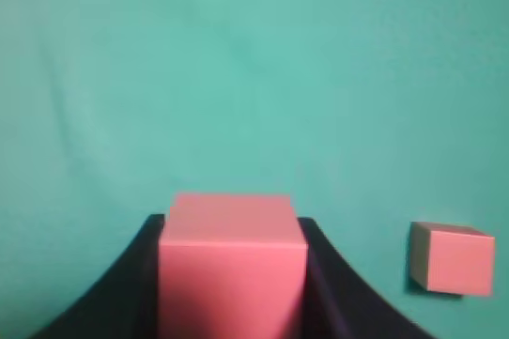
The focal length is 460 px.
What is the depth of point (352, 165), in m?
0.26
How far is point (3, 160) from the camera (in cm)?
27.6
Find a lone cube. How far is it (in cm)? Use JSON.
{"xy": [453, 258], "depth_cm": 22.9}
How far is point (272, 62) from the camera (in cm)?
26.7
